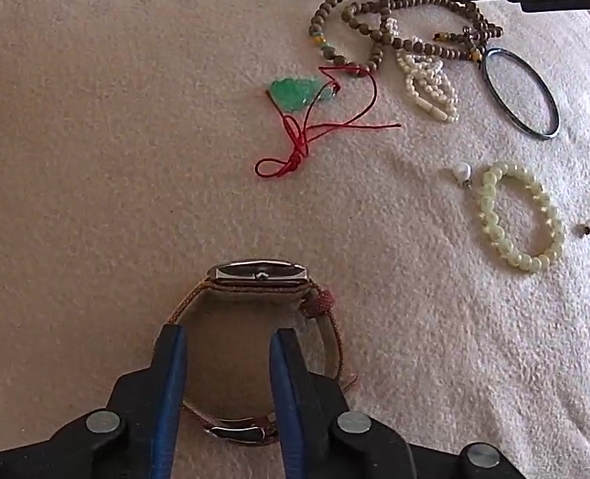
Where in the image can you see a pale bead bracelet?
(521,215)

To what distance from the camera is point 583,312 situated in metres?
0.202

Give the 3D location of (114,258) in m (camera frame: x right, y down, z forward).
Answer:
(-0.062, 0.007, 0.141)

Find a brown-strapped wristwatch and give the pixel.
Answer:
(258, 272)

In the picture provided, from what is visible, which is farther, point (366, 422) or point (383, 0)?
point (383, 0)

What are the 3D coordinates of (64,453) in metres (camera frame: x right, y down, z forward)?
(-0.039, 0.038, 0.061)

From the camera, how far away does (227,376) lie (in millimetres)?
139

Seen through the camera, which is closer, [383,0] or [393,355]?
[393,355]

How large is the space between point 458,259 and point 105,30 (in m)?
0.195

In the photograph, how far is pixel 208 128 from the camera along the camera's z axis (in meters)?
0.170

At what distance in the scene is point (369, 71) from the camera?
0.682ft

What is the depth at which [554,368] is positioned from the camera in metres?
0.183

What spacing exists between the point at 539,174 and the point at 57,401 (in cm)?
26.5

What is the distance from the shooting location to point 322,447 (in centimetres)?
7.5

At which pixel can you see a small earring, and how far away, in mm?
(462, 172), 198 mm

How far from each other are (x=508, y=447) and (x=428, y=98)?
17.7 centimetres

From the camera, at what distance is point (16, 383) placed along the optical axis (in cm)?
11.5

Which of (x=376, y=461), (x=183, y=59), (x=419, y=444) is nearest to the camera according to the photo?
(x=376, y=461)

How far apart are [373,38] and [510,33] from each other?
15.7cm

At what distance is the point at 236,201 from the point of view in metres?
0.162

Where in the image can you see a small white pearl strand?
(425, 83)
